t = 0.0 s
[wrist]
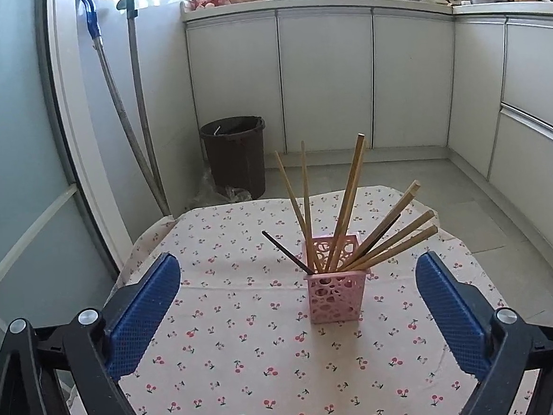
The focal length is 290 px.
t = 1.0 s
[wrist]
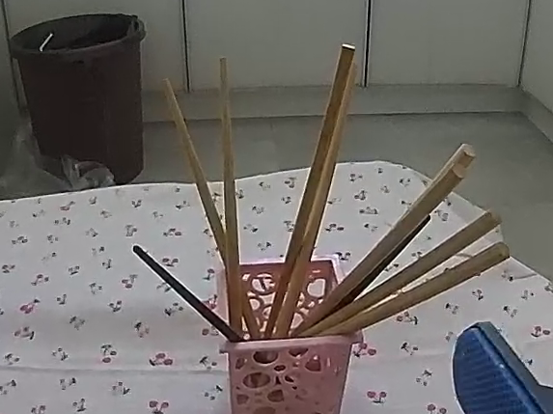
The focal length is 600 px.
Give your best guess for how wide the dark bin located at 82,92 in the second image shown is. 221 mm
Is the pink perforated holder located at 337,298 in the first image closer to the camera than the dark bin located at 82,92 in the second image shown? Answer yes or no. yes
